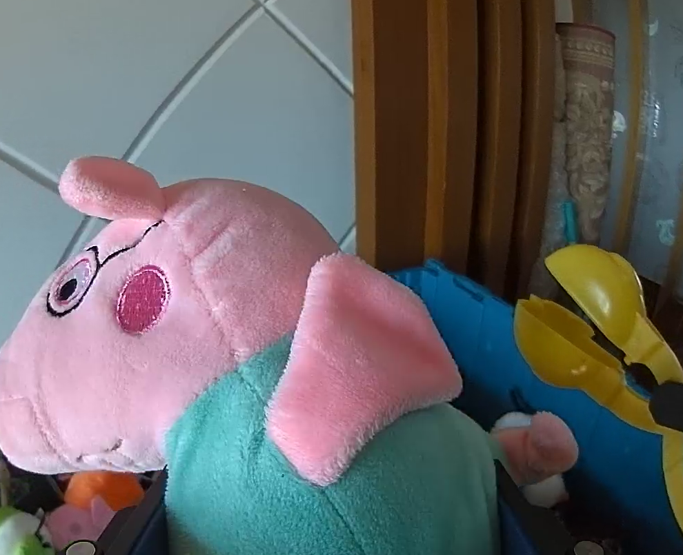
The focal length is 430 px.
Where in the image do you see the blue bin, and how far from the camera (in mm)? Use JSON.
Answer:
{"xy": [620, 455], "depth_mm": 355}

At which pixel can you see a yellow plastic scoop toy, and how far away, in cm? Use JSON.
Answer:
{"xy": [599, 319], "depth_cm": 15.4}

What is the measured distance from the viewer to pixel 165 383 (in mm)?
90

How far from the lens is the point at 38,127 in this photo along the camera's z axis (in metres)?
0.47

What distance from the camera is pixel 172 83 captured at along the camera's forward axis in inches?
22.51

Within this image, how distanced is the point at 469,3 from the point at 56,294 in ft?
2.56

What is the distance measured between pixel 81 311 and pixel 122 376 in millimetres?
26

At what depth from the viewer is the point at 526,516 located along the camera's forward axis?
7.8 centimetres

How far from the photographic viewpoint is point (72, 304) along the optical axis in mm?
103

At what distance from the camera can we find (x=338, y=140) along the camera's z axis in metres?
0.77

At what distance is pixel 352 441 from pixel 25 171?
645 millimetres

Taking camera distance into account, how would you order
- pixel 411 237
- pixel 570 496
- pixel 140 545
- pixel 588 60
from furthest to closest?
1. pixel 588 60
2. pixel 411 237
3. pixel 570 496
4. pixel 140 545

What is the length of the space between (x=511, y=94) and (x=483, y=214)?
0.26 meters

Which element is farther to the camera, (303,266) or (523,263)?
(523,263)

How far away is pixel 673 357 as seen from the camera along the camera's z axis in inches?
5.37

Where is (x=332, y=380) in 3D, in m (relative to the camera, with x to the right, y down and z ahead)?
(-0.002, 0.020, 0.080)

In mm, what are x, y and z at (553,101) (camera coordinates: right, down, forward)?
(479, -425, 837)

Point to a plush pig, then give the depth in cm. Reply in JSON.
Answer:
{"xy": [234, 402], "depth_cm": 8.6}

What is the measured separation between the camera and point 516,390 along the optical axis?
0.50 metres

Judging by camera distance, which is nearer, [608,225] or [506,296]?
[506,296]
